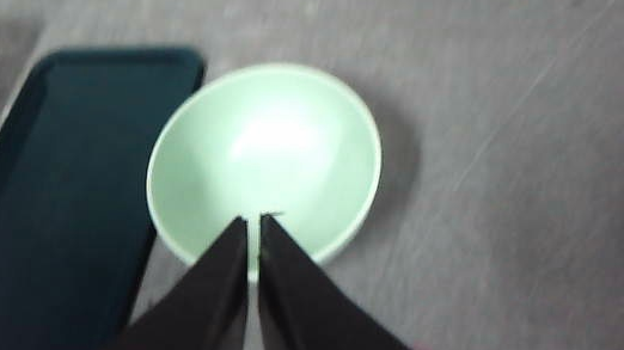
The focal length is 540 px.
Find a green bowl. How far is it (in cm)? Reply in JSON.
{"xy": [277, 137], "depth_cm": 37.0}
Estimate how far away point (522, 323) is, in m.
0.275
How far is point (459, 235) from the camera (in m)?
0.308
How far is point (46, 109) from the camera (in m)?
0.449
